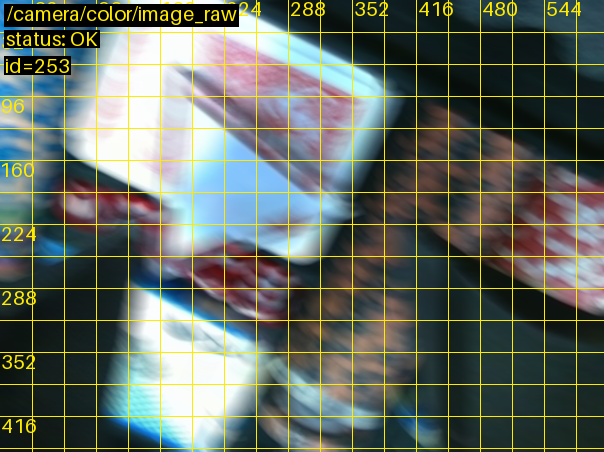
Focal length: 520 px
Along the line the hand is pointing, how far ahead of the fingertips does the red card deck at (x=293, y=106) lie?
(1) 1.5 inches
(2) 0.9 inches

1

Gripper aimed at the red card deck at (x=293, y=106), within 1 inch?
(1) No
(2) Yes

2

